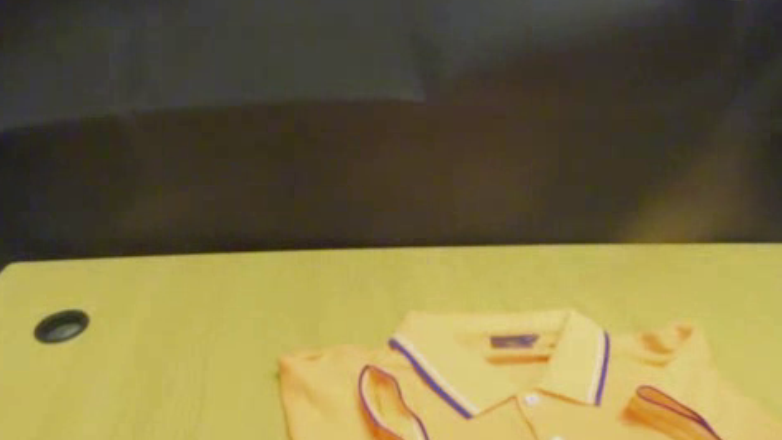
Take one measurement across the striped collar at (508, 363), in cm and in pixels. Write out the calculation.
Actual span ~ 15.6 cm
Edges: (414, 366), (608, 361)
Apparent span = sqrt((608 - 414)**2 + (366 - 361)**2) = 194 px
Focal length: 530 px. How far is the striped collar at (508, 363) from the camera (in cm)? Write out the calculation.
Distance = focal length * actual span / apparent span = 530 * 15.6 / 194 = 42.6 cm
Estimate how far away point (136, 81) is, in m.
0.461
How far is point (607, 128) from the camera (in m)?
0.559
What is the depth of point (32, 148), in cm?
47.1
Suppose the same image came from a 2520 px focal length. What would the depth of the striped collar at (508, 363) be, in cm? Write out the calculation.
Distance = focal length * actual span / apparent span = 2520 * 15.6 / 194 = 202.6 cm
